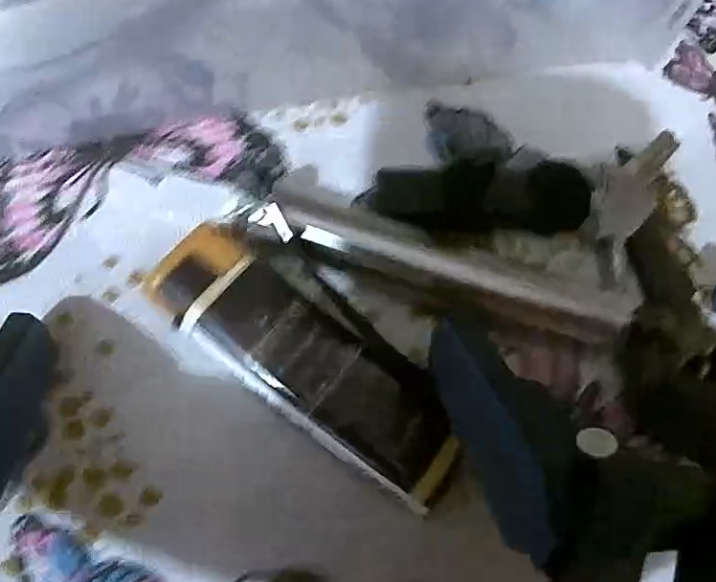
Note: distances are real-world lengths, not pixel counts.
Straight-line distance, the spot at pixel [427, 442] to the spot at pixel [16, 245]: 4.0 in.
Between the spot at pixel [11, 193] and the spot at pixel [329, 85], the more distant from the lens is the spot at pixel [329, 85].
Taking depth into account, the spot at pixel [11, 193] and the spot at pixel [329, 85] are 3.4 in apart.
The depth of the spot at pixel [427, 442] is 4.8 in.
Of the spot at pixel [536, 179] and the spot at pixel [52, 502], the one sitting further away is the spot at pixel [536, 179].
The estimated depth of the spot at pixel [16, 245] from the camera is 4.7 in.
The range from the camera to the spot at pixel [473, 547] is 4.8 in.
